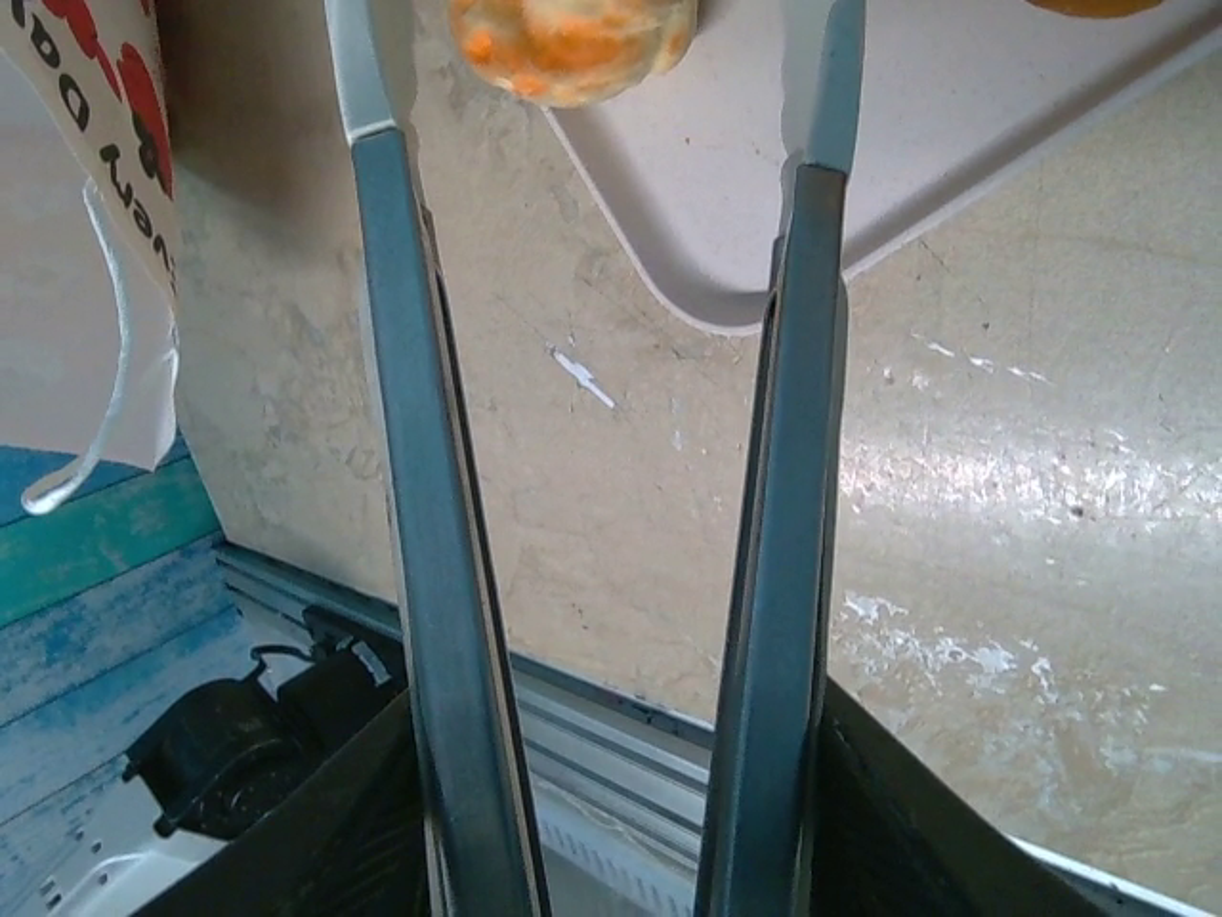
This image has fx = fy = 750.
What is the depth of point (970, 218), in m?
0.170
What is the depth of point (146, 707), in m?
0.716
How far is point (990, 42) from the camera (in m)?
0.153
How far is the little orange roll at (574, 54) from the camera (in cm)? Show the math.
Physical size ≈ 5.4 cm
Edges: (463, 54), (682, 54)
Size in pixels = 682 − 463 = 219 px
Distance from the camera = focal length × physical size ÷ size in pixels = 750 × 5.4 ÷ 219 = 18.5 cm
